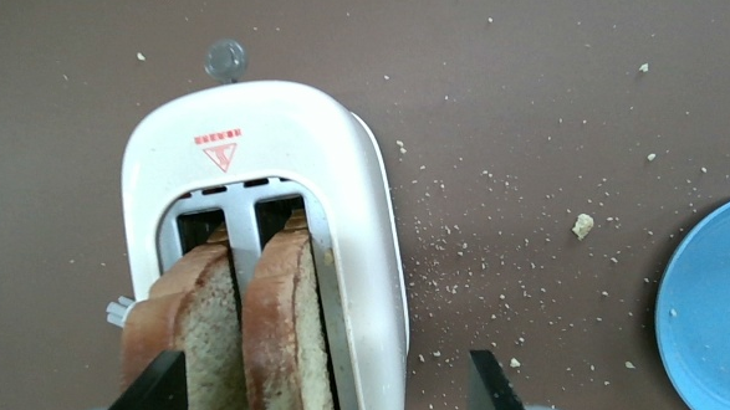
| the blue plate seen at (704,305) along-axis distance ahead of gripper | 197 millimetres |
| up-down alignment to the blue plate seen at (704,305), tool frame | down: 51 millimetres |
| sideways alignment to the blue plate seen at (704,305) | right: 274 millimetres |
